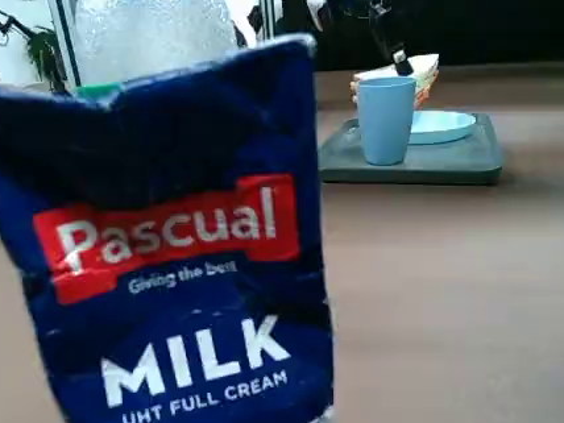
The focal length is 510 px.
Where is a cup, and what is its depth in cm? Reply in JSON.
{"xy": [385, 98], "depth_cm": 64.7}
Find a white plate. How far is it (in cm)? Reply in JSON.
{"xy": [435, 127], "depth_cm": 79.3}
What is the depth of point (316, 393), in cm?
13.1
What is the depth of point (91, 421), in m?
0.12
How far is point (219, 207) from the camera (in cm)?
10.8
